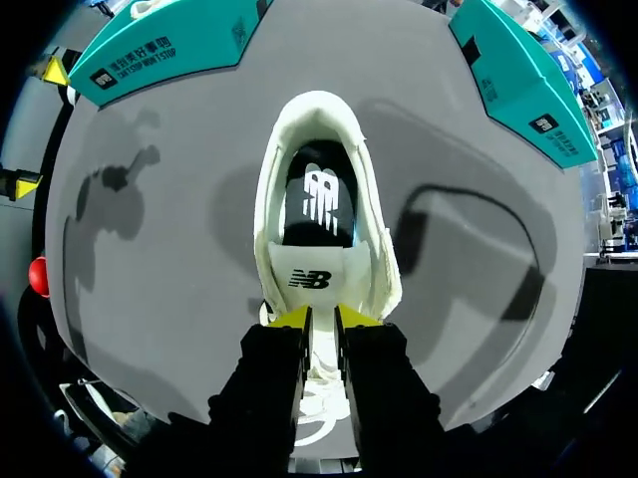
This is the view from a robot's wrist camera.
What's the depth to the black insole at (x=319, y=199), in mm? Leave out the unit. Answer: 170
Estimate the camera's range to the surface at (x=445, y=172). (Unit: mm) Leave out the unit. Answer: 223
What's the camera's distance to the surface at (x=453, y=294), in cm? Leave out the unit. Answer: 22
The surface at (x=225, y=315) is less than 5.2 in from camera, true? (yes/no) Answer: No.
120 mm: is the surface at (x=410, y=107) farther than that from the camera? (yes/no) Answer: Yes.
